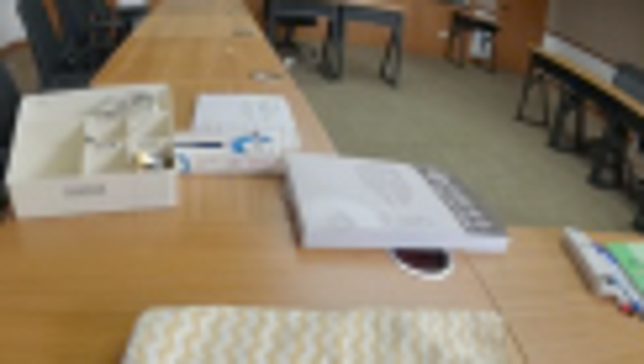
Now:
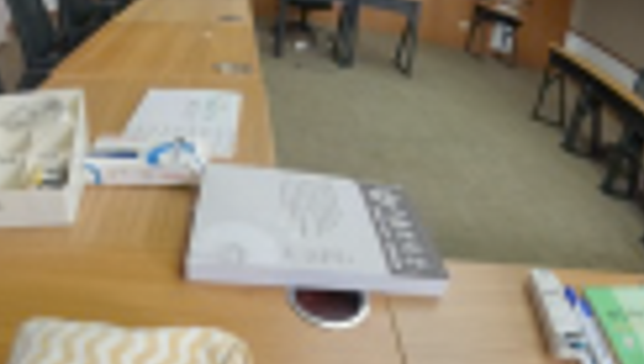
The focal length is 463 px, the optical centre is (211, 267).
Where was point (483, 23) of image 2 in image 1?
[461, 32]
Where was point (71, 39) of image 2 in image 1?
[77, 59]
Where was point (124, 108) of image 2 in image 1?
[182, 109]
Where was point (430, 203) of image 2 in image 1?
hidden
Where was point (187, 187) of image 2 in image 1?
[270, 174]
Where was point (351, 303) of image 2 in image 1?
[437, 261]
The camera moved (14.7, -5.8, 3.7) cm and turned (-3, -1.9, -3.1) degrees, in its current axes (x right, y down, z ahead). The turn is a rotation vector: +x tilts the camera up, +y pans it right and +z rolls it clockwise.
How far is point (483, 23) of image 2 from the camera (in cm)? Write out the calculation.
In image 1: (461, 32)
Lens distortion: too large to triangulate
Depth by eye ~ 465.2 cm
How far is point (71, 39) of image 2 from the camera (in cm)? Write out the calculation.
In image 1: (77, 59)
Lens distortion: too large to triangulate
Depth by eye ~ 193.8 cm
